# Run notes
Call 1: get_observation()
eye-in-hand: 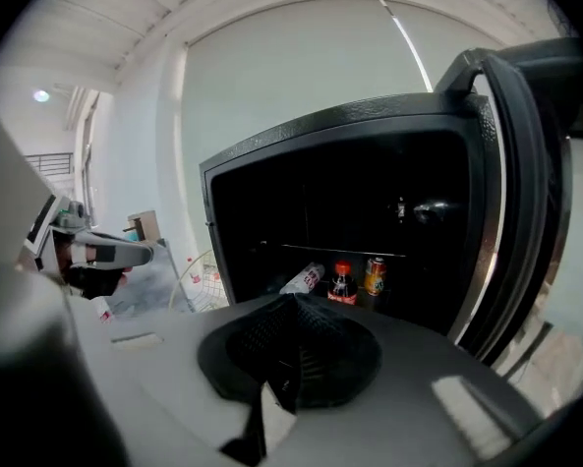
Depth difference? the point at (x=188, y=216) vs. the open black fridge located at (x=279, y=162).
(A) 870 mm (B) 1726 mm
A
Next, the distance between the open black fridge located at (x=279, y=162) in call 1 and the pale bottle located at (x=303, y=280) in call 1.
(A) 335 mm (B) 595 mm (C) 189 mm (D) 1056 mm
A
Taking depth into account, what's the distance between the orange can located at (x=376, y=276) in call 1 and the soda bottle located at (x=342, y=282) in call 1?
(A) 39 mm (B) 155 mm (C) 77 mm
B
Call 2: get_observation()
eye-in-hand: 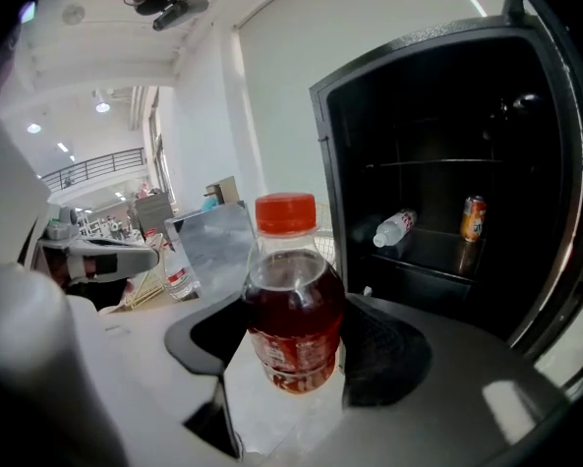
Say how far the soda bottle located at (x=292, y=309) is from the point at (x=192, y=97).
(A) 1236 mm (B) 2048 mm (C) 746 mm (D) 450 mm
B
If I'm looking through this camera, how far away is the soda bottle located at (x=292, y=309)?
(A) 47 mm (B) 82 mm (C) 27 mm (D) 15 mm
B
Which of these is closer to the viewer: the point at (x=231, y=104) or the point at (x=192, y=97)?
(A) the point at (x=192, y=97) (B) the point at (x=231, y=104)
B
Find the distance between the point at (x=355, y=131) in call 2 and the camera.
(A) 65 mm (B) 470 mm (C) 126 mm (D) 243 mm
D
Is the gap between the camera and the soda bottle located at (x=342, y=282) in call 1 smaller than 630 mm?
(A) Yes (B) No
A
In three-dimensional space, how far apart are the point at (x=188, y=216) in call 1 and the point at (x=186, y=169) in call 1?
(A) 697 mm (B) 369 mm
B
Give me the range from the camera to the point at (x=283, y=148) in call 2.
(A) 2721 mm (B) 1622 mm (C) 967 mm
C
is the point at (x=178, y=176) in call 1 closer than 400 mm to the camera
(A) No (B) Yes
A
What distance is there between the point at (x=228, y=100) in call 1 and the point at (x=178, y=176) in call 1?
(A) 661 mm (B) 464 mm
A
